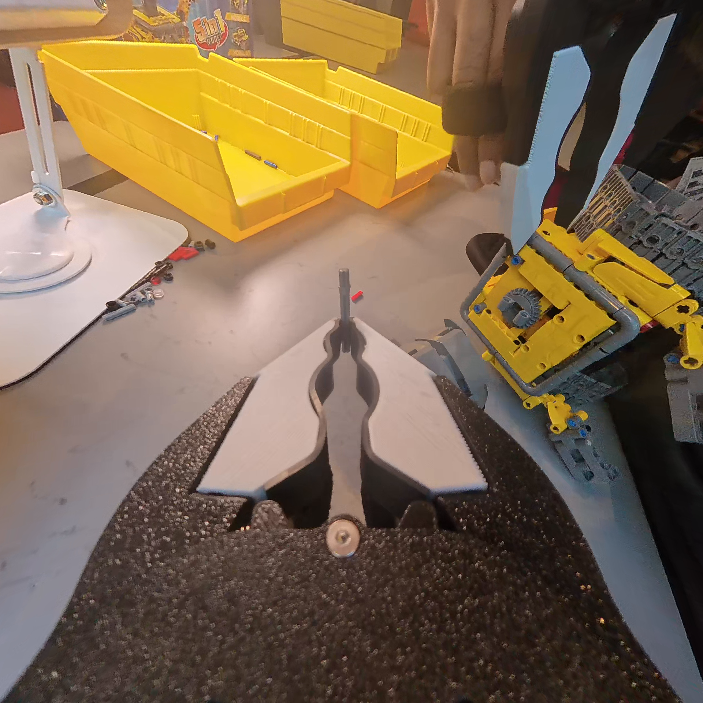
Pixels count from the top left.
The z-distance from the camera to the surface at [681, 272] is 17.1 cm.
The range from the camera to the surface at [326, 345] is 11.3 cm.
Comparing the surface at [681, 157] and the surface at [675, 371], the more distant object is the surface at [681, 157].
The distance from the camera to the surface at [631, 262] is 16.0 cm.
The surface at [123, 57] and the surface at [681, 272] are 60.7 cm apart.
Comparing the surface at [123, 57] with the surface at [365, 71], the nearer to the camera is the surface at [123, 57].
